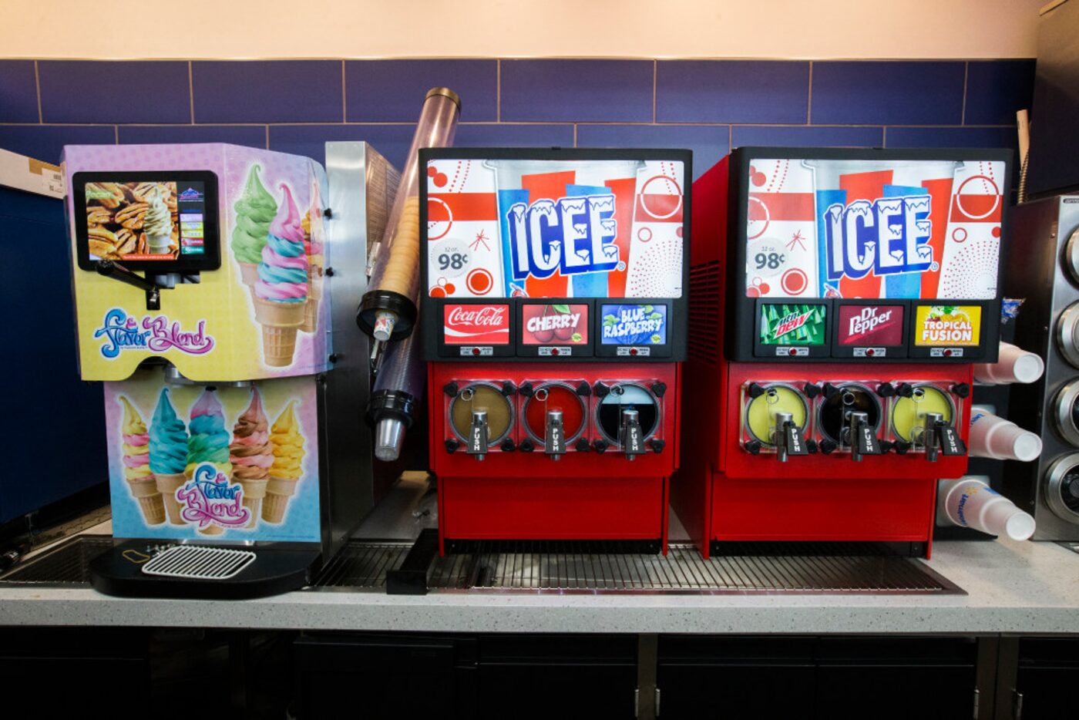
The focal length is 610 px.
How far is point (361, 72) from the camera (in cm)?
186.8
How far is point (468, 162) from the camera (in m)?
1.191
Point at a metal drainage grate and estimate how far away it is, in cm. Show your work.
Location: (633, 573)
Endpoints: (331, 568), (956, 590)
Apparent size = sqrt((956 - 331)**2 + (590 - 568)**2) = 625 px
Physical size ~ 131.9 cm
Distance = focal length * physical size / apparent size = 610 * 131.9 / 625 = 128.7 cm
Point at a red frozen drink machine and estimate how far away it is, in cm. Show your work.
Location: (838, 341)
Endpoints: (776, 539), (892, 150)
Apparent size = sqrt((892 - 776)**2 + (539 - 150)**2) = 406 px
Physical size ~ 80.3 cm
Distance = focal length * physical size / apparent size = 610 * 80.3 / 406 = 120.6 cm
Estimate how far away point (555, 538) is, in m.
1.324
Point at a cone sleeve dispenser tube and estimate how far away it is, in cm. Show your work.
Location: (406, 230)
Endpoints: (378, 340), (442, 88)
Apparent size = sqrt((442 - 378)**2 + (340 - 88)**2) = 260 px
Physical size ~ 58.1 cm
Distance = focal length * physical size / apparent size = 610 * 58.1 / 260 = 136.3 cm
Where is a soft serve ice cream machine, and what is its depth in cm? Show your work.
Location: (220, 364)
Endpoints: (194, 147), (246, 593)
Apparent size = sqrt((246 - 194)**2 + (593 - 147)**2) = 449 px
Physical size ~ 91.4 cm
Distance = focal length * physical size / apparent size = 610 * 91.4 / 449 = 124.2 cm
